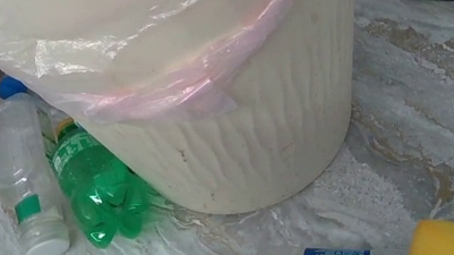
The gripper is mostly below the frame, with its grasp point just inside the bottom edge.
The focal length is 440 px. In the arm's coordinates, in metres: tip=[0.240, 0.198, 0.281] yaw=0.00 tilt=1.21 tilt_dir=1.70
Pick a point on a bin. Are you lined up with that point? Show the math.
Bin: pixel (255, 112)
Where the gripper would land if it went straight down: below the image
Gap right in the image: about 0.000 m
Gap up in the image: about 0.117 m
Image right, in the arm's axes = (cos(yaw), sin(yaw)) = (cos(0.00), sin(0.00)) = (1.000, 0.000)
Image up, in the arm's axes = (-sin(yaw), cos(yaw)) = (0.000, 1.000)
Move = gap right * image right + gap up * image up = 0.000 * (1.000, 0.000) + 0.117 * (0.000, 1.000) = (0.000, 0.117) m
Goal = tip + move = (0.240, 0.198) + (0.000, 0.117) = (0.240, 0.315) m
Distance to move = sqrt(0.000^2 + 0.117^2) = 0.117 m
Lined up (within 0.02 m)? 0.117 >= 0.02, so no
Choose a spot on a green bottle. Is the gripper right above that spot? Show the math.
Green bottle: pixel (96, 186)
Where the gripper would land if it went straight down: below the image
Gap right in the image: about -0.150 m
Gap up in the image: about 0.145 m
Image right, in the arm's axes = (cos(yaw), sin(yaw)) = (cos(0.00), sin(0.00)) = (1.000, 0.000)
Image up, in the arm's axes = (-sin(yaw), cos(yaw)) = (0.000, 1.000)
Move = gap right * image right + gap up * image up = -0.150 * (1.000, 0.000) + 0.145 * (0.000, 1.000) = (-0.150, 0.145) m
Goal = tip + move = (0.240, 0.198) + (-0.150, 0.145) = (0.090, 0.343) m
Distance to move = sqrt((-0.150)^2 + 0.145^2) = 0.209 m
Lined up (within 0.02 m)? 0.209 >= 0.02, so no
